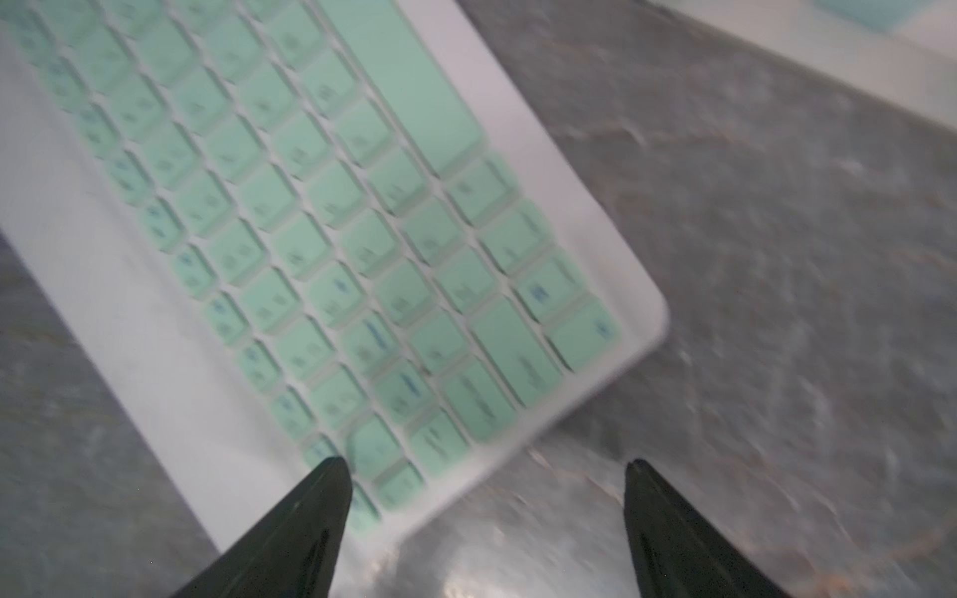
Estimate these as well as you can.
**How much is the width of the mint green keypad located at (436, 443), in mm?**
around 15 millimeters

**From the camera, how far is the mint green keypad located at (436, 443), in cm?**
around 10 centimeters

